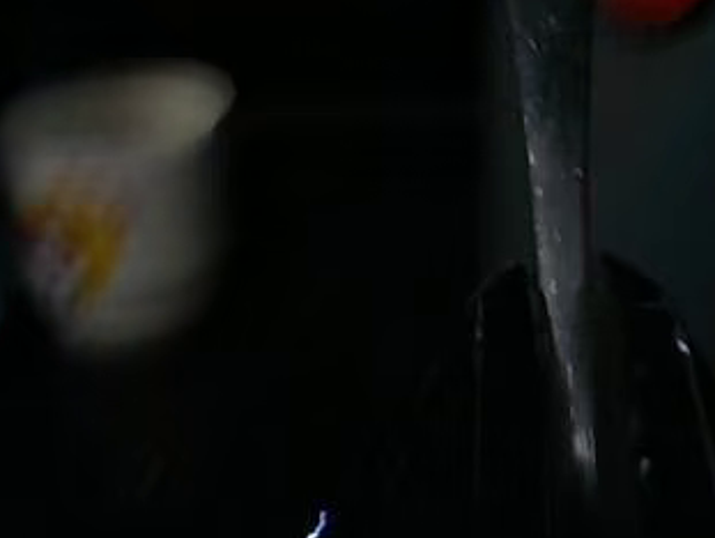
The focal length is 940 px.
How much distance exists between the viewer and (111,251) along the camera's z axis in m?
0.37

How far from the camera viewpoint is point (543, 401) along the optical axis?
83 millimetres

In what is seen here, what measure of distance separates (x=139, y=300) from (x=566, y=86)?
0.31m

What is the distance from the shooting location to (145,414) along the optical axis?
1.199ft

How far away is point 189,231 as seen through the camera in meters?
0.38

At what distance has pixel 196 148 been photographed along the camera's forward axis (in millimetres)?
368

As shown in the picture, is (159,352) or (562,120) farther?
(159,352)

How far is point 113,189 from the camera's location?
0.36m

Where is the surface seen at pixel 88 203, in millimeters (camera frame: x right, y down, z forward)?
(-98, -25, 364)

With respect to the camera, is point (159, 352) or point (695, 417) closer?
point (695, 417)

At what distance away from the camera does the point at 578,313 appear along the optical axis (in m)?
0.09

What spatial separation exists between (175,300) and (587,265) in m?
0.31

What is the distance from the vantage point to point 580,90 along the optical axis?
0.09 meters

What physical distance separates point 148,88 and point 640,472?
37.2 cm

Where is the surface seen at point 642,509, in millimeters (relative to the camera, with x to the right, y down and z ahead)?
(22, 19, 73)

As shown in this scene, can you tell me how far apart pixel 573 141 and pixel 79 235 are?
302 mm

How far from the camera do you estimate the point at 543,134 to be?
0.310 ft

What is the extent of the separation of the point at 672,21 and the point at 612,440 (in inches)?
7.86

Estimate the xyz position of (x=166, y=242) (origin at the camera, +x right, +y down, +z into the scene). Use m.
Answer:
(-0.072, -0.011, 0.375)
